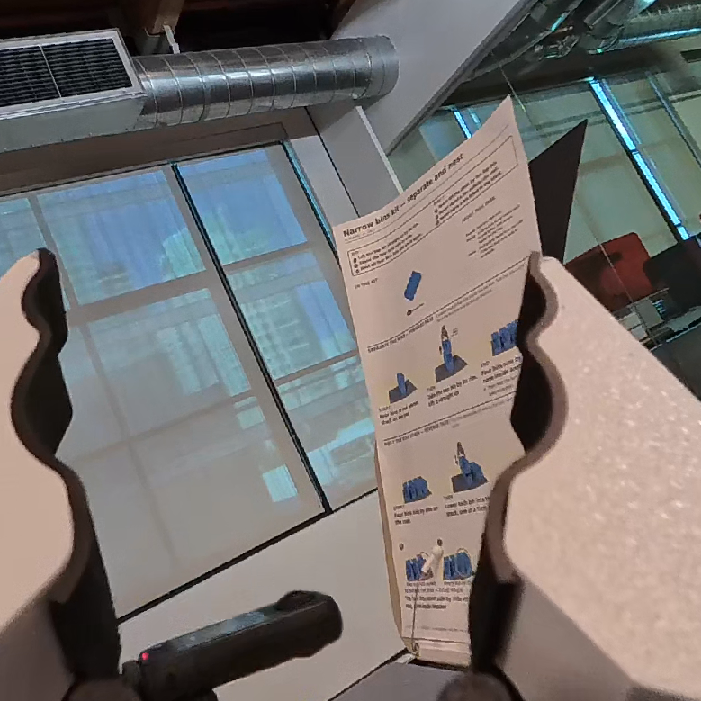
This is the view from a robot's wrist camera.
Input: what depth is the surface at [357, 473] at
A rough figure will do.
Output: 150 in
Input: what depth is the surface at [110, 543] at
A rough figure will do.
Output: 125 in
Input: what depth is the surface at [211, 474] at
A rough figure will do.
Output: 137 in
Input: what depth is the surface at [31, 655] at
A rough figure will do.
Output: 3 in
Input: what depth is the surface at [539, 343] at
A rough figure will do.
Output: 4 in
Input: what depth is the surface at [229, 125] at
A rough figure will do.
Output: 159 in
